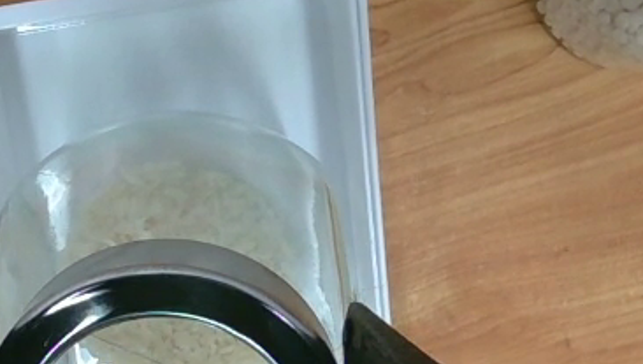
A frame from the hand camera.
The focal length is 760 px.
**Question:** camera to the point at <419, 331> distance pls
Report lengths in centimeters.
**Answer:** 24.9 centimeters

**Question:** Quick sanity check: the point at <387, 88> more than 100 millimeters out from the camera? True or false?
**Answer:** true

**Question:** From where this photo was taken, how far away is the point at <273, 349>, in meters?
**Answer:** 0.125 meters

